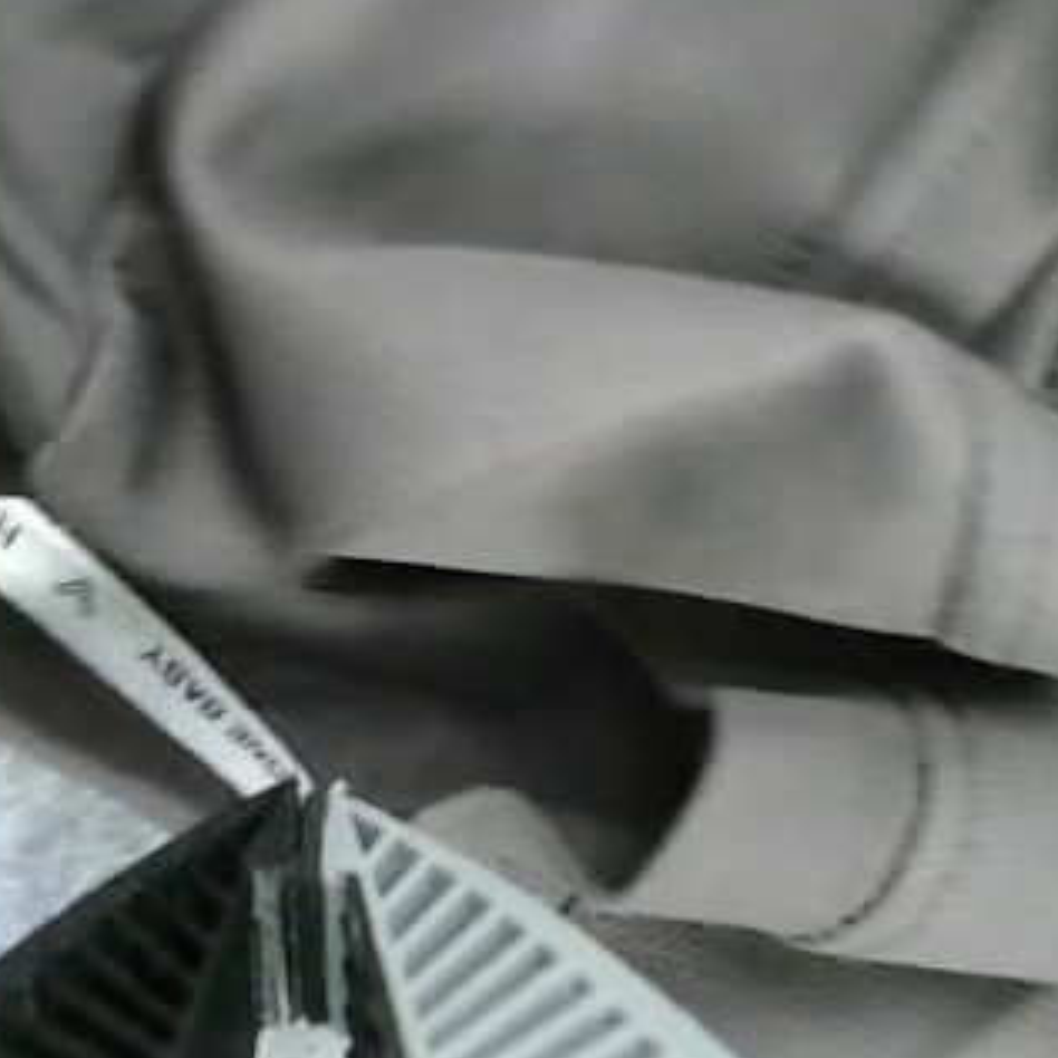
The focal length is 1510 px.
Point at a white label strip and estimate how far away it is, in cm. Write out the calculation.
Position in the image: (98, 634)
Opposite edges: (76, 662), (132, 591)
Size in the image = sqrt((132 - 76)^2 + (662 - 591)^2) = 90 px
True size ≈ 1.1 cm
Distance = focal length * true size / size in the image = 1510 * 1.1 / 90 = 18.5 cm
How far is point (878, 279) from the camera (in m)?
0.14
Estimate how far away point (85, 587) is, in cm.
17.2
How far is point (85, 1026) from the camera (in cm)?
10.0
